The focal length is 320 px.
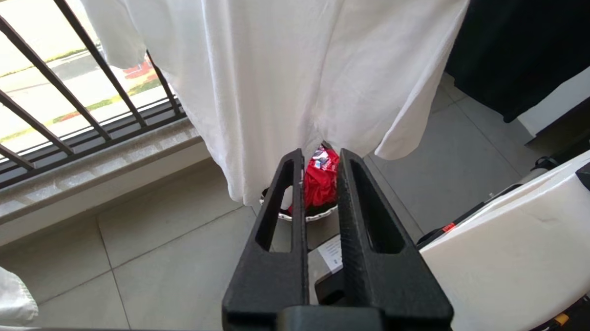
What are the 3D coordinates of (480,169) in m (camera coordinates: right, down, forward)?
(0.904, 0.020, 1.546)

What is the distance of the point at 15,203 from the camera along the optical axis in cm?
110.0

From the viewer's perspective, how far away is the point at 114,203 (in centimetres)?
137.0

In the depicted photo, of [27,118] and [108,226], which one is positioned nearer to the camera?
[27,118]

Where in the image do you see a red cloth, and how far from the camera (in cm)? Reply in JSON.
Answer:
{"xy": [320, 182], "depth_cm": 107.6}

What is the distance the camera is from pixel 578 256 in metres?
0.229

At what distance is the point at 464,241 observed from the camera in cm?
32.7

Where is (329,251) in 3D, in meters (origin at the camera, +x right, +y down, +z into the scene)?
(0.121, 0.301, 1.098)

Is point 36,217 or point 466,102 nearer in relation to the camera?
point 36,217

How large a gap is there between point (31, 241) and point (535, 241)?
1.655 m

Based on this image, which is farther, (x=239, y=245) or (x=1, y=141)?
(x=239, y=245)

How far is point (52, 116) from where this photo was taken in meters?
1.035

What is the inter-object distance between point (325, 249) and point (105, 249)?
3.033 ft

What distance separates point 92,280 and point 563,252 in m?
1.501

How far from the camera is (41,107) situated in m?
0.984

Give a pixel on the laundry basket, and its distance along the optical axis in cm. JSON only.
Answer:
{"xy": [319, 210], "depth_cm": 110.0}

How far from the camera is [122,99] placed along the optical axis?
1.129 metres

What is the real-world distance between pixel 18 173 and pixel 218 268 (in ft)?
2.602

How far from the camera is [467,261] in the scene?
32.9cm
